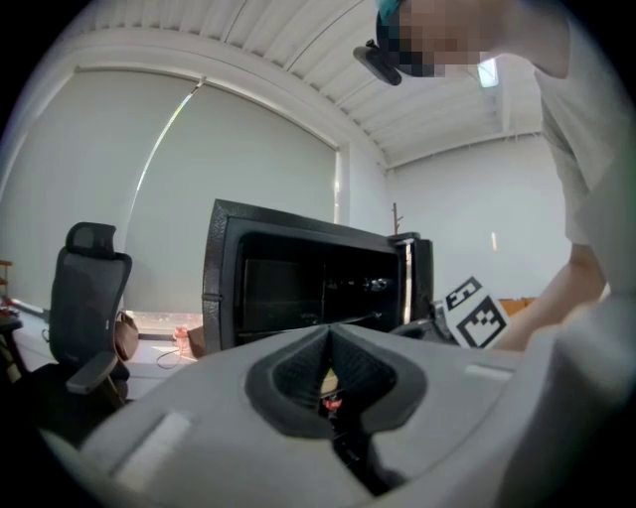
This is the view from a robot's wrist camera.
How far does the camera sit from the fridge at [299, 287] (m)? Digits only.
Answer: 0.52
Where along the depth axis is the spot at pixel [223, 317], counting from the camera (m)? Digits only.
Answer: 0.15
between the spot at pixel [340, 118] and the spot at pixel [401, 171] which is further from camera
Answer: spot at pixel [401, 171]
Can you tell me whether the spot at pixel [329, 158] or the spot at pixel [244, 158] is closer to the camera?
Answer: spot at pixel [244, 158]
Could you estimate how far the spot at pixel [379, 198] is from the camera (m)? Digits only.
Answer: 2.10
does the camera sit more than 1 metre from the spot at pixel [416, 162]
Yes or no?
Answer: Yes
